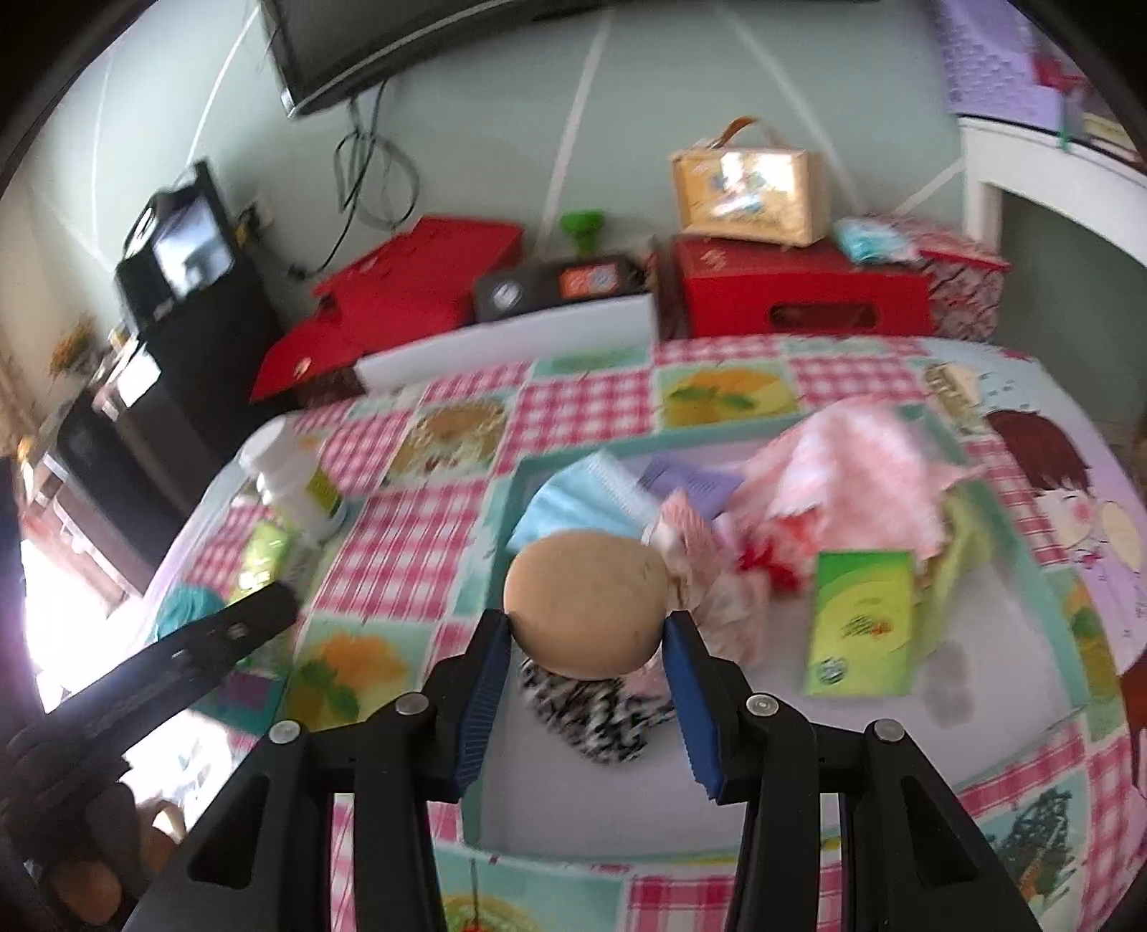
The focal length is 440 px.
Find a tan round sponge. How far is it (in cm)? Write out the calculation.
Position in the image: (583, 596)
Edge pixels: (504, 586), (663, 621)
Apparent size = √((663 - 504)² + (621 - 586)²) = 163 px
Real size ≈ 4.5 cm
Distance = focal length × real size / apparent size = 440 × 4.5 / 163 = 12.1 cm
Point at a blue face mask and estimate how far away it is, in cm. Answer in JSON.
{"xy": [595, 493], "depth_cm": 24.2}
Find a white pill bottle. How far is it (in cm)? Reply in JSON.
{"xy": [292, 483], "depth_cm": 29.6}
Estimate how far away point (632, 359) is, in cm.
40.5
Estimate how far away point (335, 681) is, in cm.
23.4
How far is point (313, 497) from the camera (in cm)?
31.4
